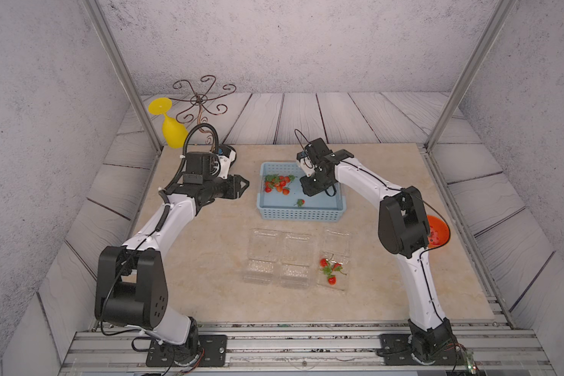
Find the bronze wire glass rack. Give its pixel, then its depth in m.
(200, 100), 0.939 m
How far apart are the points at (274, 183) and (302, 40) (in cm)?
50.6
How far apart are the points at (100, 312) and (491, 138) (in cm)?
111.7
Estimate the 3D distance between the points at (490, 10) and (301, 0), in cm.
56.7
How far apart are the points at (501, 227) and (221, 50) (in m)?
1.052
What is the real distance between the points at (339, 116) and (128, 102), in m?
0.805
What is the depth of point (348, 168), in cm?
71.6
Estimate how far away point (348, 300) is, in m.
0.833
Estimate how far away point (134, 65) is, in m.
0.988
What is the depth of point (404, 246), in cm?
59.5
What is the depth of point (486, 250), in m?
0.942
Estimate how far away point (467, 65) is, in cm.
98.0
